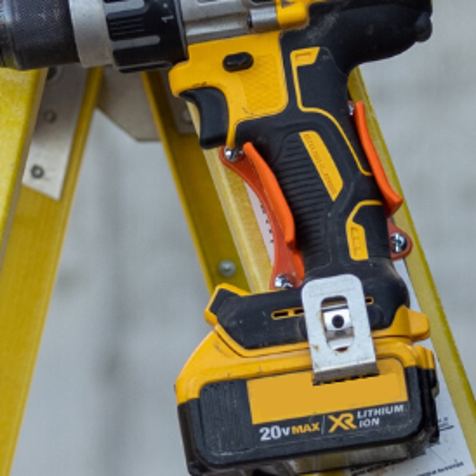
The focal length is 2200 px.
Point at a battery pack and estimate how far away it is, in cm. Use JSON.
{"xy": [308, 423], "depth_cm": 93.8}
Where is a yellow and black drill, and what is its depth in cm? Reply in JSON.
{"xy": [287, 146], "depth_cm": 96.8}
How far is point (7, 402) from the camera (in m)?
1.112
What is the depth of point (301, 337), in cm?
95.0
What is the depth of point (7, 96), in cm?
100.9
